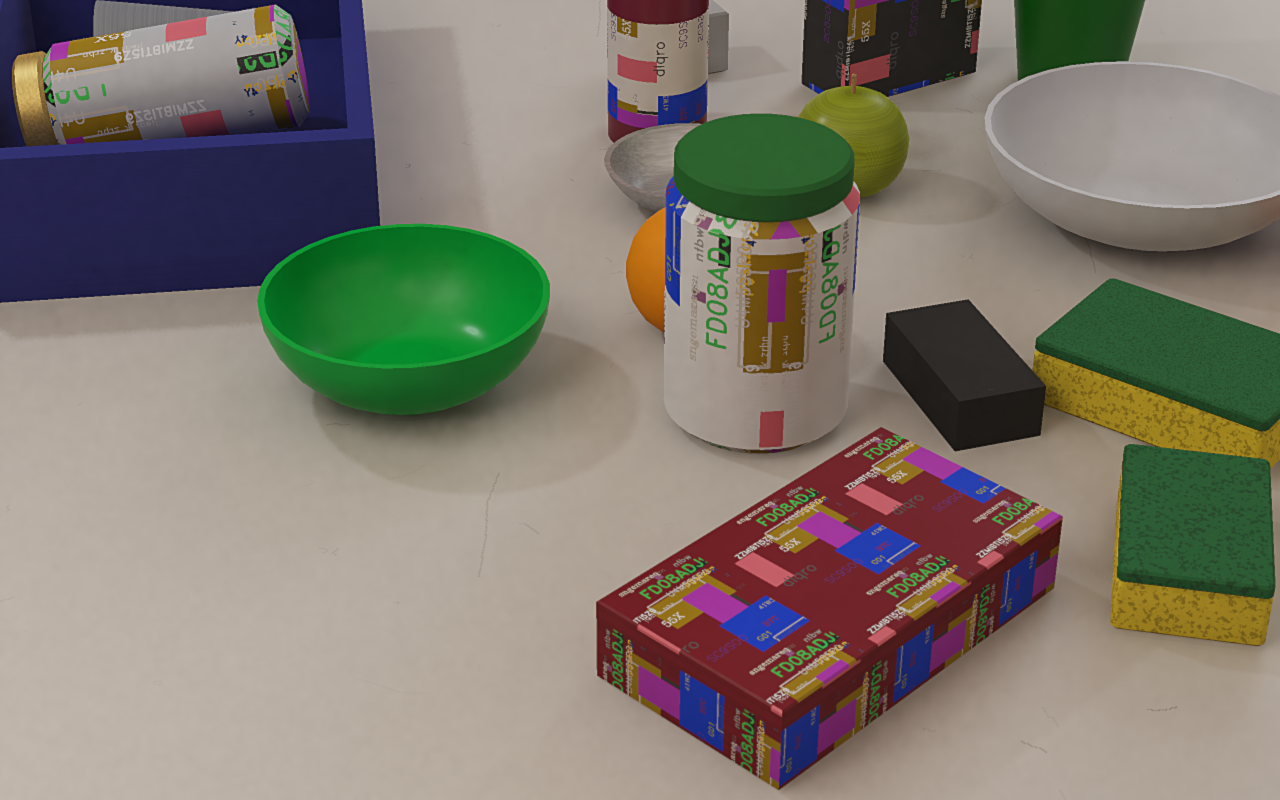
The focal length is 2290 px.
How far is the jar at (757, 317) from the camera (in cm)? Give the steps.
Real span ~ 14.3 cm
Opposite edges: (752, 452), (766, 114)
Span in the image = sqrt((766 - 752)**2 + (452 - 114)**2) = 338 px
Depth = focal length * real span / span in the image = 2290 * 14.3 / 338 = 96.9 cm
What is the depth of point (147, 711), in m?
0.839
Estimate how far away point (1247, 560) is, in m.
0.870
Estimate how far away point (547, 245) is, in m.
1.141
